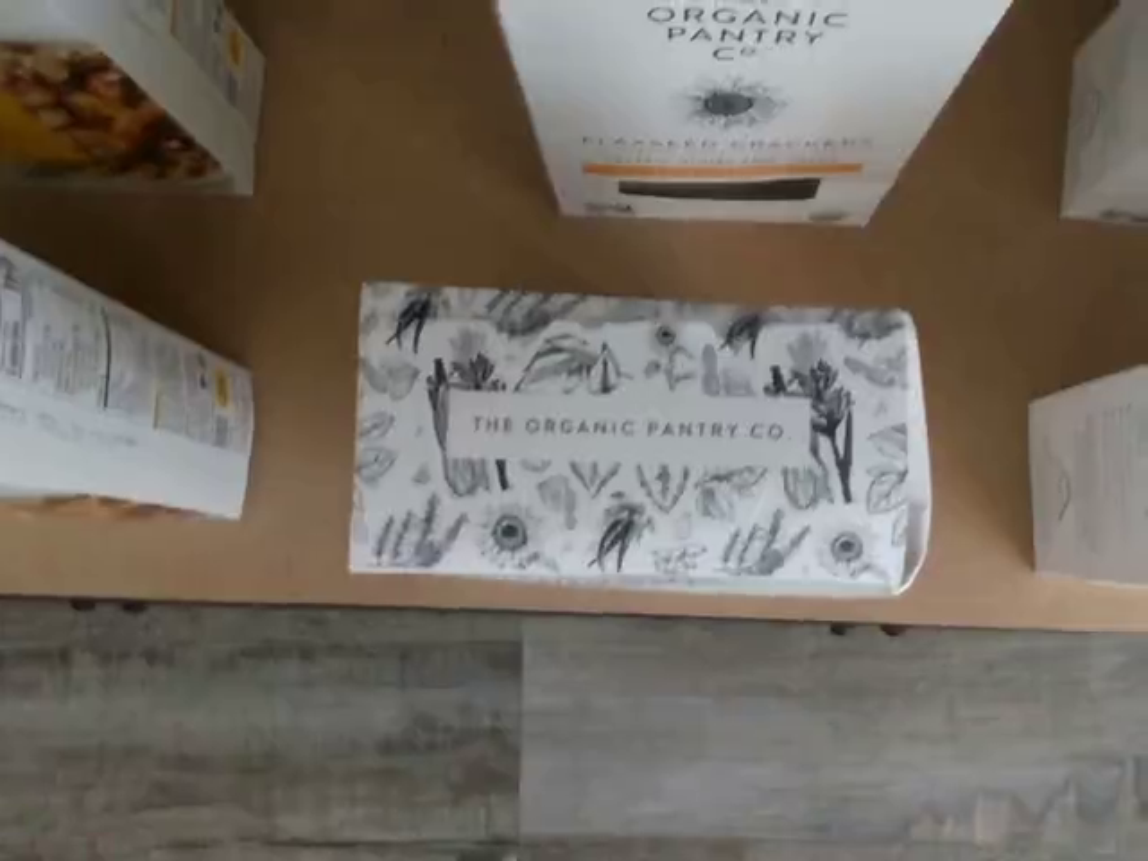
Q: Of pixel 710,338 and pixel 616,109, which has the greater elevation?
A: pixel 710,338
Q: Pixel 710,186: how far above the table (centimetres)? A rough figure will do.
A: 5
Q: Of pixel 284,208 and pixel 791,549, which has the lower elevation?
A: pixel 284,208
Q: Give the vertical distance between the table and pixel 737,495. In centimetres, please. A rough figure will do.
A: 19
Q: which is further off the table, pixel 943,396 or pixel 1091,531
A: pixel 1091,531
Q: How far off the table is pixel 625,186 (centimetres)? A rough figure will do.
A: 4
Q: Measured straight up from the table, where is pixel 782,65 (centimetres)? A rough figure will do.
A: 14
